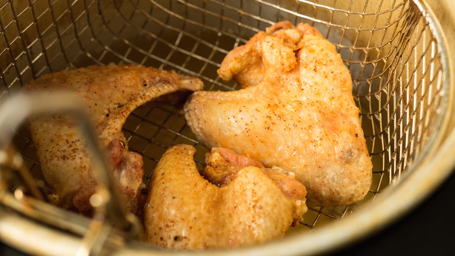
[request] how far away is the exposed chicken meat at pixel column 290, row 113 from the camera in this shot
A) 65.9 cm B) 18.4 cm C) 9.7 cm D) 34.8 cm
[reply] D
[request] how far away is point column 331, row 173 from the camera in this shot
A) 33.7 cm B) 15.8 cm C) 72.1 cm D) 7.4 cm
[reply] A
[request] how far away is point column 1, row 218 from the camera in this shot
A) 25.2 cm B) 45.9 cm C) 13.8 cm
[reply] A
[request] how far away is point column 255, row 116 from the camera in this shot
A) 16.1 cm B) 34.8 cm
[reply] B
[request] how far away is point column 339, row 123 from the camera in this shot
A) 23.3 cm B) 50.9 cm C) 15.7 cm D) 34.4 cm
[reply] D
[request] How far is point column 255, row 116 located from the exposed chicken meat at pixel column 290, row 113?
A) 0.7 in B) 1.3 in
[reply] A
